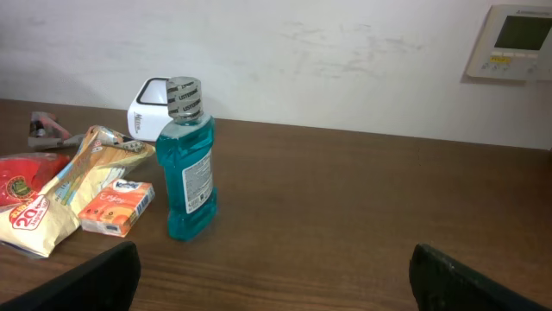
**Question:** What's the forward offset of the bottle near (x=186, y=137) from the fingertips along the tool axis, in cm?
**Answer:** 17.3cm

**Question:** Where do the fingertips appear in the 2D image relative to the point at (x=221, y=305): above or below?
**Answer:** above

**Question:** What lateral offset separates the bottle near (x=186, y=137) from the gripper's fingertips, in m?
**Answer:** 0.083m to the left

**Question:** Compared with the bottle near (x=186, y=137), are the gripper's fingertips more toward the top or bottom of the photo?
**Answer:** bottom

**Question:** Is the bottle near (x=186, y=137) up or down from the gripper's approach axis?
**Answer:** down

